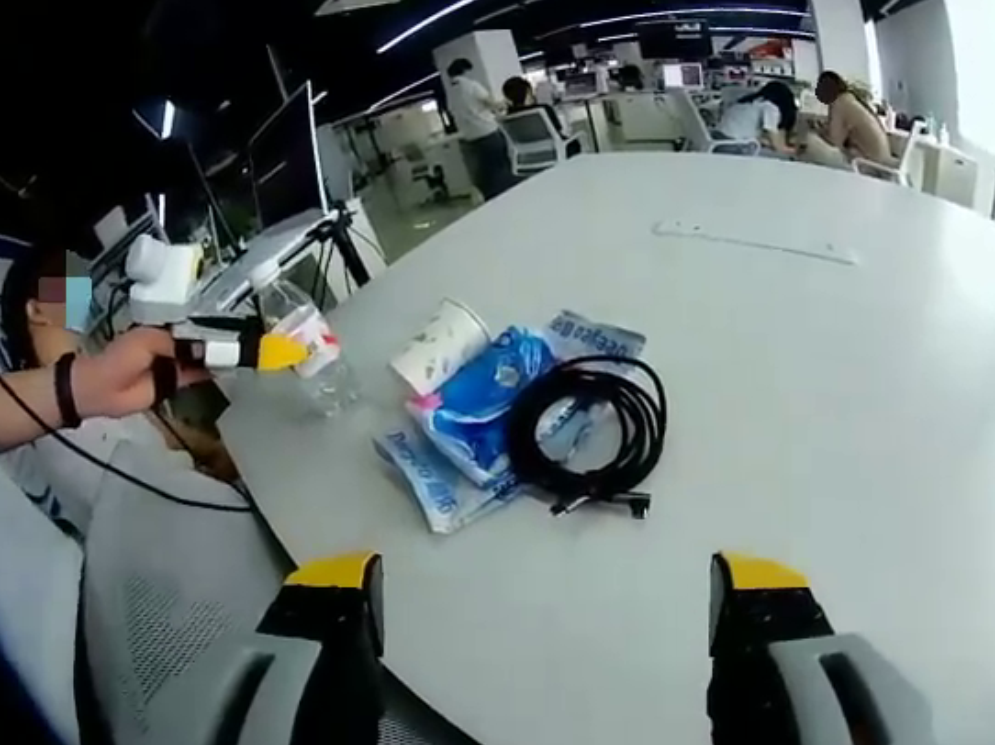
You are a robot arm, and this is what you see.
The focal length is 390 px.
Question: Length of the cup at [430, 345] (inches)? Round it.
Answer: 3

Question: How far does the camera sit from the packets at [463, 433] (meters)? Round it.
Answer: 0.27

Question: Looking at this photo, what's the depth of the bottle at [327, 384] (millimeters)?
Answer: 334

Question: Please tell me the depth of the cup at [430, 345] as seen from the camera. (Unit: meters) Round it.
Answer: 0.32

